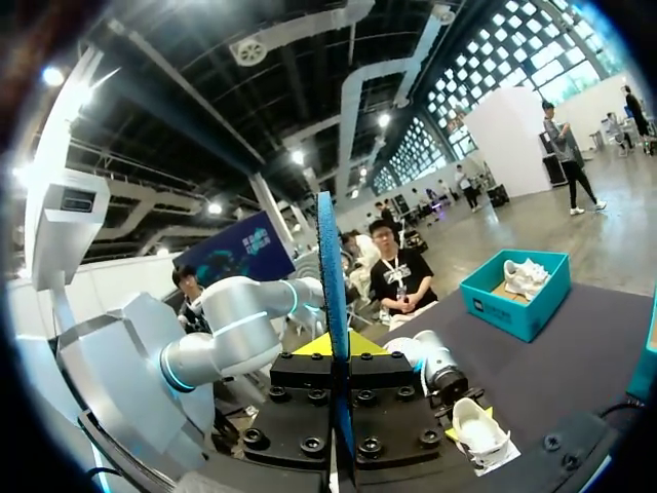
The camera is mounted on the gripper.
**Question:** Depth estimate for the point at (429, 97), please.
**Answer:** That's 5.71 metres.

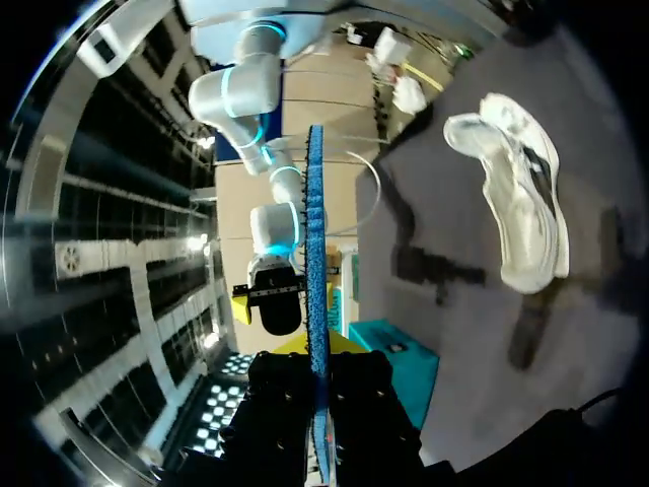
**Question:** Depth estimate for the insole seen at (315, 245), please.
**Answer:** That's 0.08 metres.

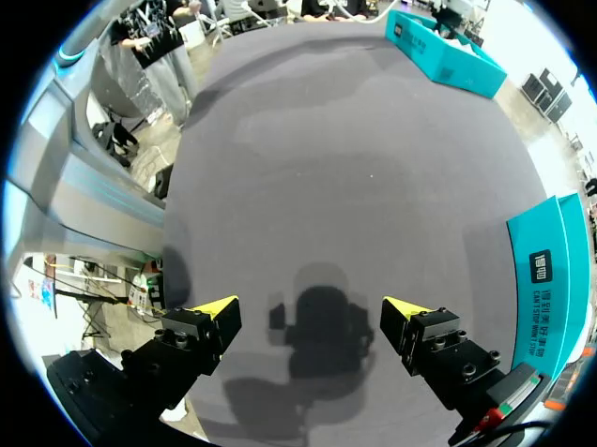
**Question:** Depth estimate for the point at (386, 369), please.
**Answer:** That's 0.20 metres.

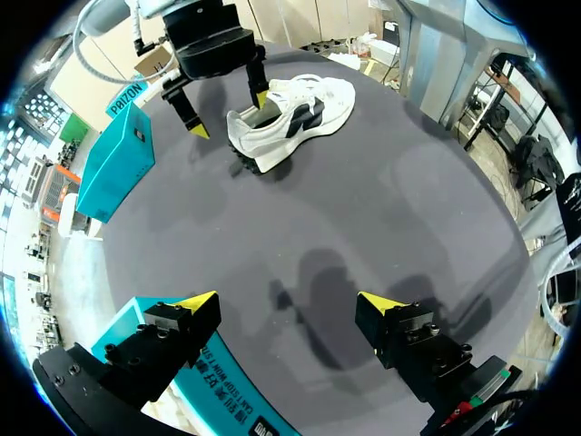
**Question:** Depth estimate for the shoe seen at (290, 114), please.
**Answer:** That's 0.28 metres.

